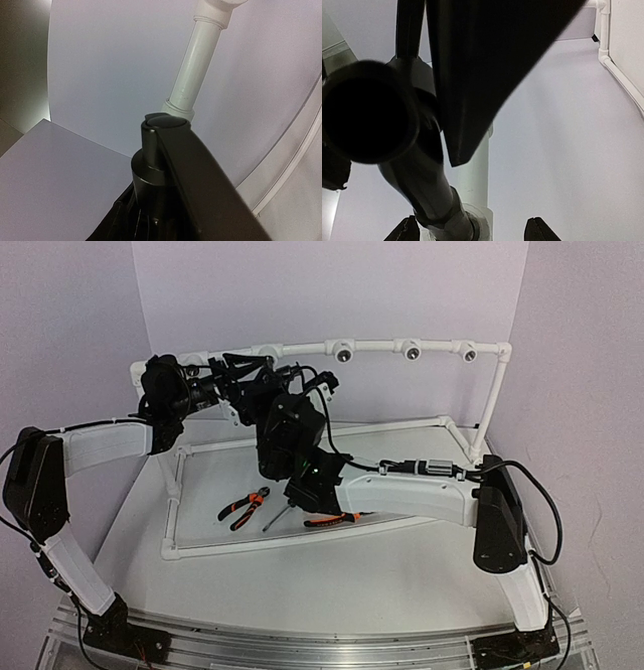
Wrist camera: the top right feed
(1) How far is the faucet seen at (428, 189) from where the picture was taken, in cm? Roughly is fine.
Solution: 6 centimetres.
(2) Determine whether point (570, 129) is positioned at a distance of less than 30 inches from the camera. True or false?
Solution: True.
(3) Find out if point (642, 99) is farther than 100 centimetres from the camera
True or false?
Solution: False.
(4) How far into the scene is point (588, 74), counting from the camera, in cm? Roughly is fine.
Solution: 65 centimetres.
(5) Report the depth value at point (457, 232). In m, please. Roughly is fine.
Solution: 0.09 metres.
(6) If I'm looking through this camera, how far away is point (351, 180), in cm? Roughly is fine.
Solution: 60 centimetres.
